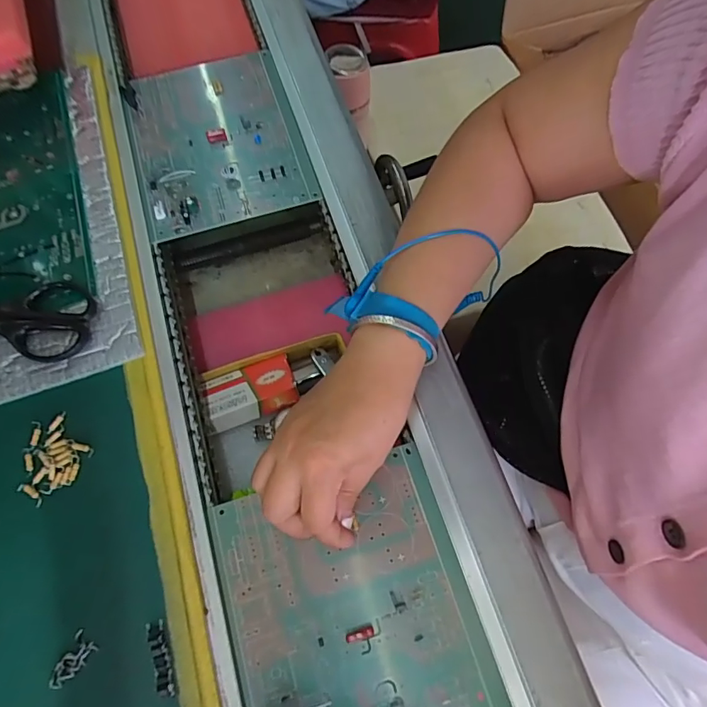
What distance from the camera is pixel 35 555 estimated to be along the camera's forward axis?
300 millimetres

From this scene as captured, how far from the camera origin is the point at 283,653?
28.7 cm

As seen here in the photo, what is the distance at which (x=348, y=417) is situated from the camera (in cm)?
27.5

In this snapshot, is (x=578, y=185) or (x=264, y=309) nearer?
(x=578, y=185)

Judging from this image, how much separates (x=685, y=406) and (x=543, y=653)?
0.16 meters

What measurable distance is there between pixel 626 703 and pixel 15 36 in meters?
0.73

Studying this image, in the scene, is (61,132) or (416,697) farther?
(61,132)

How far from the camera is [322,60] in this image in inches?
18.06

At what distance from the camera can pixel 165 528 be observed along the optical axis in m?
0.30

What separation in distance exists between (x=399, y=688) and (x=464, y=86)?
79.1 cm

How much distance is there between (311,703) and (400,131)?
28.49 inches

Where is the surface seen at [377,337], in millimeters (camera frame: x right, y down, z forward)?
(15, -10, 295)

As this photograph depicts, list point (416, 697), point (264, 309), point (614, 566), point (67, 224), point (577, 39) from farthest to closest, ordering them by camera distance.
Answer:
point (577, 39) → point (264, 309) → point (67, 224) → point (614, 566) → point (416, 697)

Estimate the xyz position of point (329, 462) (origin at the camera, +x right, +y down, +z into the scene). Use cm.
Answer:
(-1.3, 6.1, 26.7)

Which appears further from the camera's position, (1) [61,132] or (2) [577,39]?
(2) [577,39]

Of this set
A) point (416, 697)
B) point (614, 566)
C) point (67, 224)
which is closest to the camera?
point (416, 697)

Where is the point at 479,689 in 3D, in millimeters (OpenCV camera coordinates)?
(74, 197, 282)

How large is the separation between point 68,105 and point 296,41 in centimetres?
21.8

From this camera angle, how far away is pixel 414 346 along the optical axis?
0.980 ft

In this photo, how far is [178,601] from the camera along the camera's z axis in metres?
0.29

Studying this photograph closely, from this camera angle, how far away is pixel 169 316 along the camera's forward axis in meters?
0.37

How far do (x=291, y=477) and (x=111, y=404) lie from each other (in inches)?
5.73

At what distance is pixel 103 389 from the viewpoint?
33.5cm
